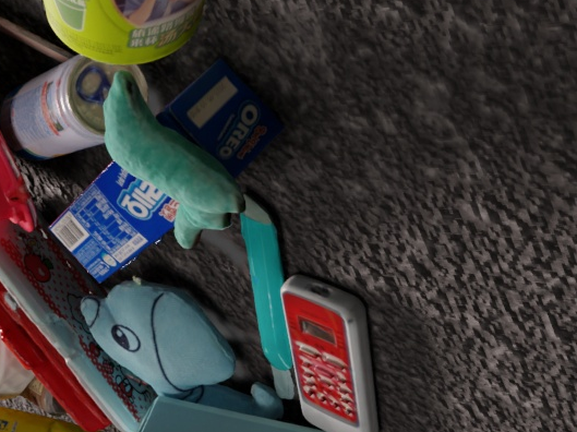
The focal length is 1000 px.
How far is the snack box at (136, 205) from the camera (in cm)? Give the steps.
Edge pixels: (72, 256), (253, 91)
Physical span ≈ 15.0 cm
Apparent span = √((253 - 72)² + (256 - 91)²) = 245 px
Depth = focal length × physical span / apparent span = 1000 × 15.0 / 245 = 61.2 cm
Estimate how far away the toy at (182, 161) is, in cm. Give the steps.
Edge pixels: (112, 79), (228, 227)
Physical span ≈ 9.7 cm
Apparent span = √((228 - 112)² + (227 - 79)²) = 188 px
Depth = focal length × physical span / apparent span = 1000 × 9.7 / 188 = 51.6 cm
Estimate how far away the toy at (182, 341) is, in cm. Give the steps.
Edge pixels: (135, 279), (276, 419)
Physical span ≈ 14.7 cm
Apparent span = √((276 - 135)² + (419 - 279)²) = 199 px
Depth = focal length × physical span / apparent span = 1000 × 14.7 / 199 = 73.9 cm
